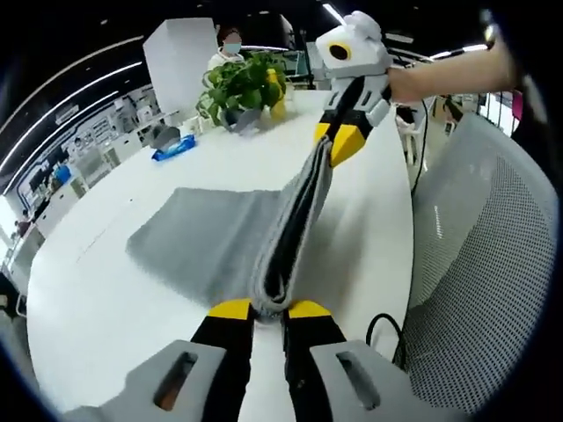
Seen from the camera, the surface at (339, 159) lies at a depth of 18.0cm.
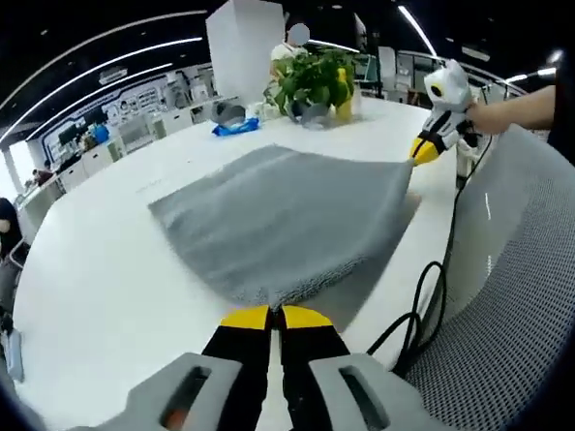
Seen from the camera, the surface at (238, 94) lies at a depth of 297.4cm.
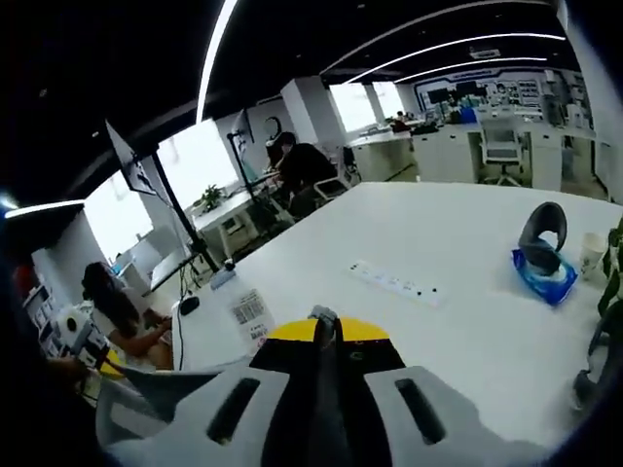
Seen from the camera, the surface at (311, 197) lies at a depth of 220.4cm.
